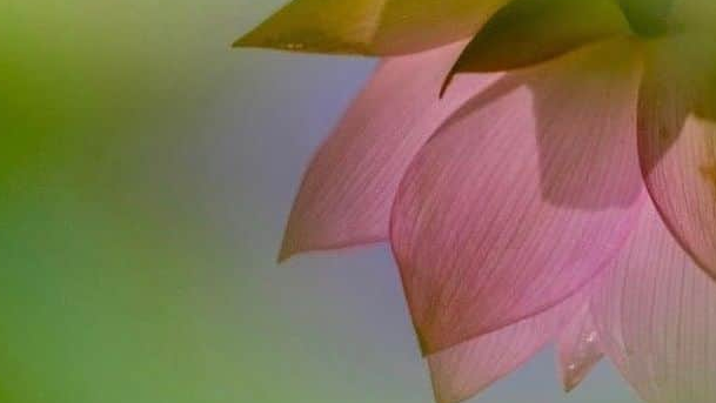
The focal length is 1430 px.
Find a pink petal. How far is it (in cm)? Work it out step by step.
Position in the image: (520, 194)
Endpoints: (419, 334), (631, 45)
Size in pixels = sqrt((631 - 419)^2 + (334 - 45)^2) = 358 px
Real size: about 8.7 cm
Depth = focal length * real size / size in pixels = 1430 * 8.7 / 358 = 34.8 cm
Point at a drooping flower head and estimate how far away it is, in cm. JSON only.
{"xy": [576, 161], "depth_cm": 34.7}
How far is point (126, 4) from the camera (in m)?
0.377
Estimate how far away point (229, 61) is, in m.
0.378
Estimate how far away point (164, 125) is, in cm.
37.7
